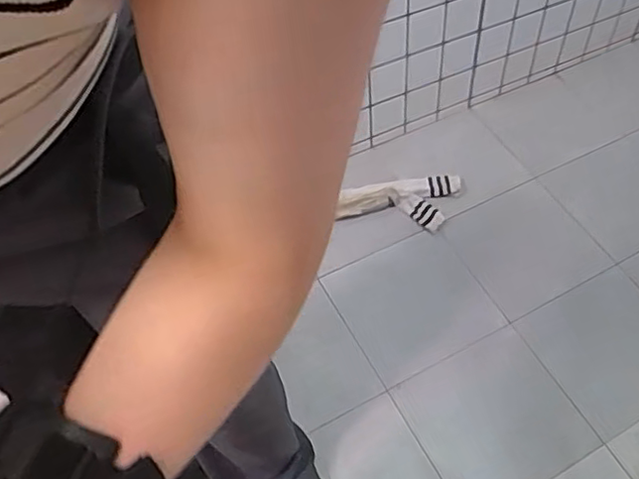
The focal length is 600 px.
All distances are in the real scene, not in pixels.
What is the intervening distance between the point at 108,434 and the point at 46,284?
221 mm

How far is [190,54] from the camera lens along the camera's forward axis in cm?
19.7

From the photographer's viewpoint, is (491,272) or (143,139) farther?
(491,272)

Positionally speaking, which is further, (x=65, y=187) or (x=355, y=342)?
(x=355, y=342)

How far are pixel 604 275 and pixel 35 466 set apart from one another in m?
1.240

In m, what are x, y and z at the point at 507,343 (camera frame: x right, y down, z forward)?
(0.374, 0.207, 1.134)

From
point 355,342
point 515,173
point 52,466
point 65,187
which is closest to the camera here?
point 52,466

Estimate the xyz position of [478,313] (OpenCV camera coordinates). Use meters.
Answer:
(0.330, 0.154, 1.193)

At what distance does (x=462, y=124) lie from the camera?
1.511 metres

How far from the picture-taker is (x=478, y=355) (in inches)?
44.83

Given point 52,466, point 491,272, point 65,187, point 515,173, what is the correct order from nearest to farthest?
point 52,466, point 65,187, point 515,173, point 491,272

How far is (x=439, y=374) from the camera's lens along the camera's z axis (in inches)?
44.81

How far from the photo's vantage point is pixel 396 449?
3.434ft

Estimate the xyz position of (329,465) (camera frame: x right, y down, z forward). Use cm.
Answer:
(2.1, 39.9, 103.4)

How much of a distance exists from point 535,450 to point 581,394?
222 millimetres

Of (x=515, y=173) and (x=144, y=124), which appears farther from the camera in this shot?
(x=515, y=173)

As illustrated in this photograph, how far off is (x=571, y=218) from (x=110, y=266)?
1.181 m

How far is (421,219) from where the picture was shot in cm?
132.0

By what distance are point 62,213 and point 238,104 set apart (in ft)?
0.835

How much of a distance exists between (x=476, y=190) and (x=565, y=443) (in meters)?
0.663

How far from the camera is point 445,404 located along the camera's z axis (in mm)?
1097

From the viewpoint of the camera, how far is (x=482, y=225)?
5.352 feet

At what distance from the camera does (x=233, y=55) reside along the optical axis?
7.63 inches
